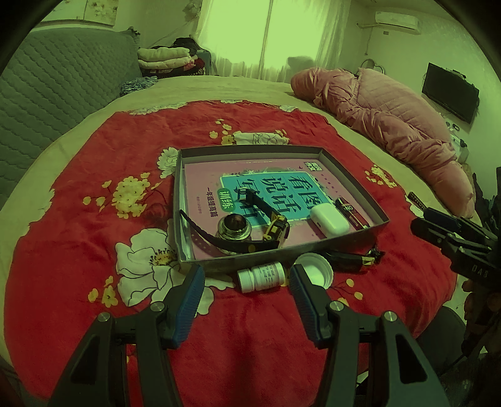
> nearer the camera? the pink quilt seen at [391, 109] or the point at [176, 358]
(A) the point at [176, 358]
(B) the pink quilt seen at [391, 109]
A
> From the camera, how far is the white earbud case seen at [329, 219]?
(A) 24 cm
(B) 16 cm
A
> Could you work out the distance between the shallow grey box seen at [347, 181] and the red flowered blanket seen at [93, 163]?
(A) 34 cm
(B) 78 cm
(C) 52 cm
C
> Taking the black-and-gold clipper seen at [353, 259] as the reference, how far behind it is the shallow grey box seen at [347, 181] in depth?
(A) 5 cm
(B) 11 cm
B
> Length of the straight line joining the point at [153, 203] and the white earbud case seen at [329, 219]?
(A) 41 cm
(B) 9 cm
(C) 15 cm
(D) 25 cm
D
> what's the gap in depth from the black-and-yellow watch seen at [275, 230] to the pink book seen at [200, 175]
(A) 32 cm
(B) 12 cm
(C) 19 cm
B
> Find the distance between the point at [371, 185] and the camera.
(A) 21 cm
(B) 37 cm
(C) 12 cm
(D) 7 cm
B
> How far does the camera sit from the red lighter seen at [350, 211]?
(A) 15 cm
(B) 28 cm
B
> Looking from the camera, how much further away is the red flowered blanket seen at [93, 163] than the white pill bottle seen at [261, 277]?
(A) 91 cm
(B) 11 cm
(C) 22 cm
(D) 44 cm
B
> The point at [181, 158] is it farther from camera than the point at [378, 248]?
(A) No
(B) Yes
B
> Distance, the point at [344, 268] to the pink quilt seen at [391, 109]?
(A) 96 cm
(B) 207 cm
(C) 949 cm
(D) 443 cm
A
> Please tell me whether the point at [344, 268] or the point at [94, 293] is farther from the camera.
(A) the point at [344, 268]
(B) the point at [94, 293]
A
